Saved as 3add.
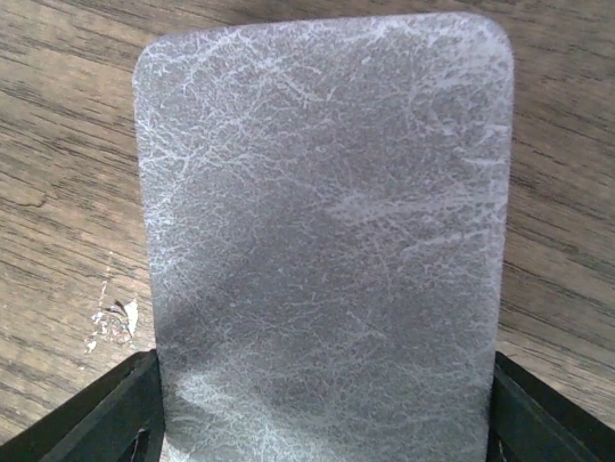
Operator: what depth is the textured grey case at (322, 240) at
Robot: ~7.2 centimeters
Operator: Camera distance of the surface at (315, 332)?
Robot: ~7.6 centimeters
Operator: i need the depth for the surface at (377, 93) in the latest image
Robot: ~6.6 centimeters
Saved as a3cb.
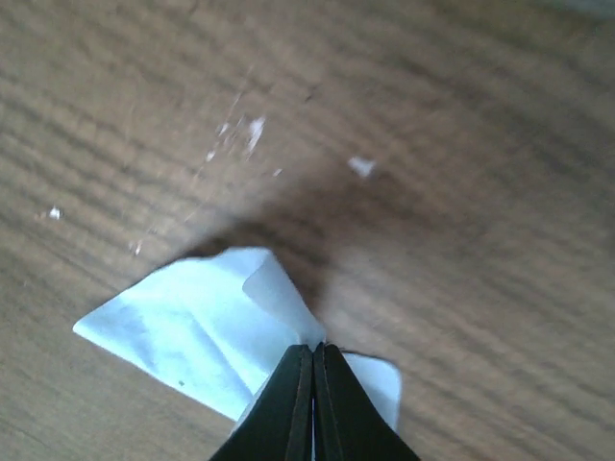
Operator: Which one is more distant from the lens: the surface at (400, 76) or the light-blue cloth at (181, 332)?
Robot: The light-blue cloth at (181, 332)
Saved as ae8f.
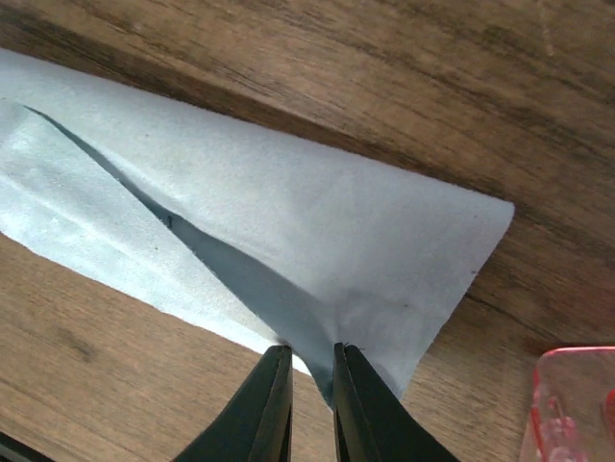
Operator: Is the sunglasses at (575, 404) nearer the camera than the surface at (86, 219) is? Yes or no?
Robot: Yes
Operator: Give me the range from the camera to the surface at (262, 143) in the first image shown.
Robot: ~7.0 centimeters
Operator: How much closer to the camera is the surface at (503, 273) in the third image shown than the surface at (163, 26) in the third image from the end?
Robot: 2.5 centimeters
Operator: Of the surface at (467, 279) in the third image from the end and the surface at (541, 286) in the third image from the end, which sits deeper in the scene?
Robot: The surface at (541, 286) in the third image from the end
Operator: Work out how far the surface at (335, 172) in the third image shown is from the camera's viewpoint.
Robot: ~7.9 centimeters
